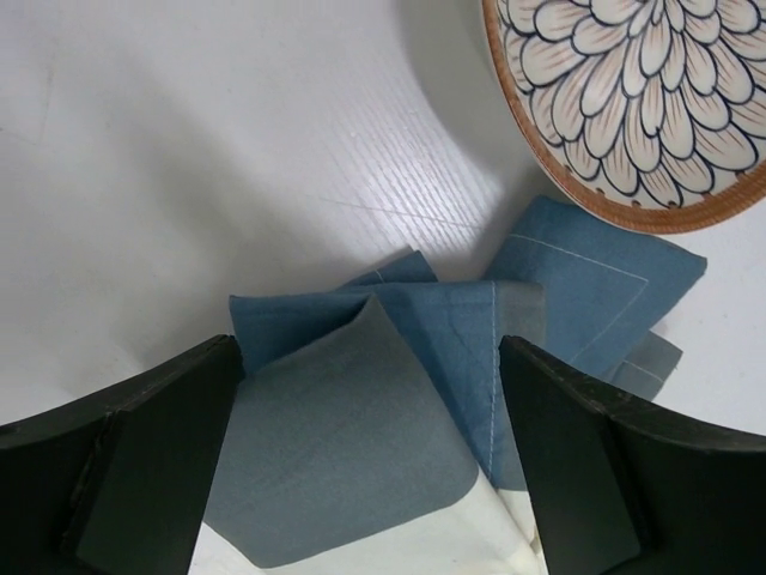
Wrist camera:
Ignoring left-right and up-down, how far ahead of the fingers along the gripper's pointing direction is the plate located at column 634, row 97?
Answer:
11.8cm
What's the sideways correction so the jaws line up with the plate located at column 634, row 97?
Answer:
11.8cm right
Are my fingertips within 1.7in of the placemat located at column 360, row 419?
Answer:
yes
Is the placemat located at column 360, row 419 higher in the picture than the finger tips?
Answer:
no
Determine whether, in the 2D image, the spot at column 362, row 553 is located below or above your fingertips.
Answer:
below
